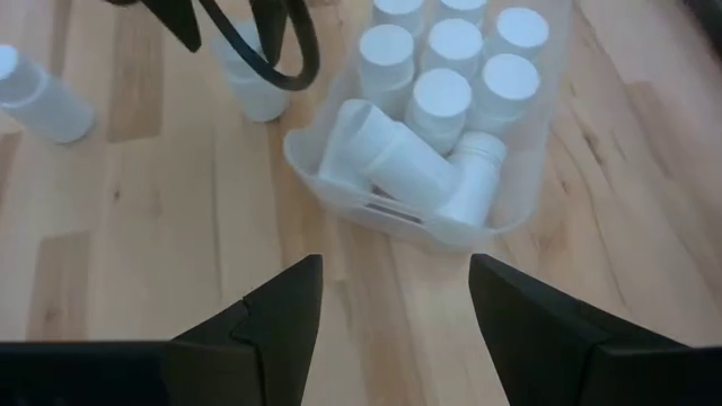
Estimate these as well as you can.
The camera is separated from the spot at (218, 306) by 25.1 centimetres.
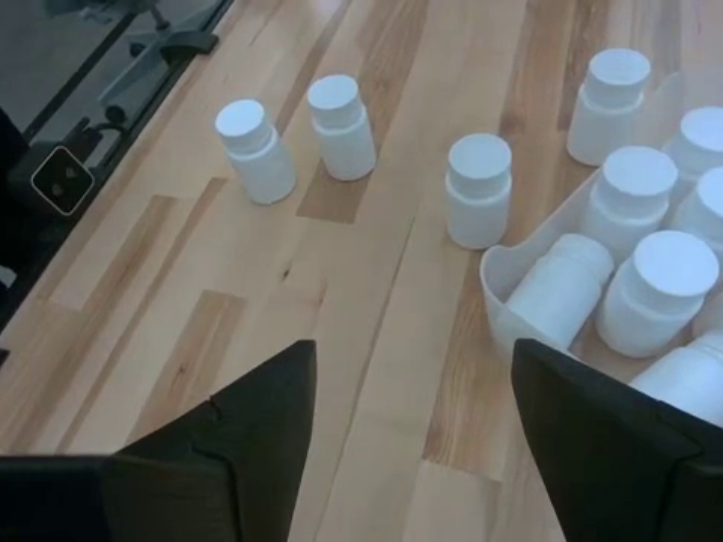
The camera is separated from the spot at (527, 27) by 44.5 centimetres.
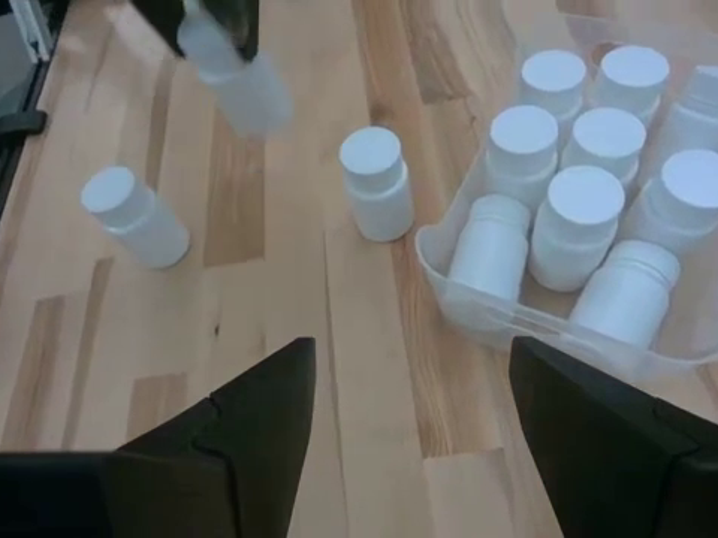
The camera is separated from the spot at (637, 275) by 24.2 centimetres.
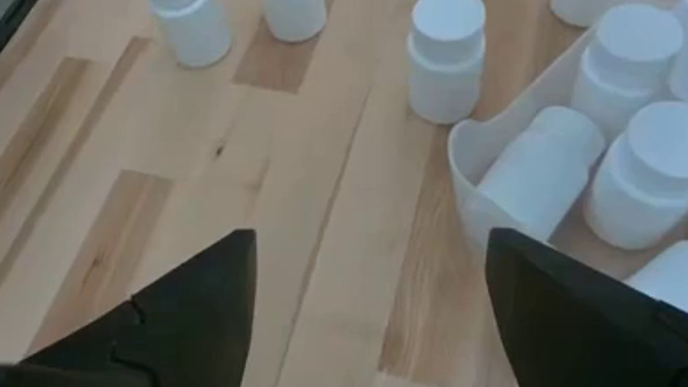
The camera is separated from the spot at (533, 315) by 9.0 centimetres.
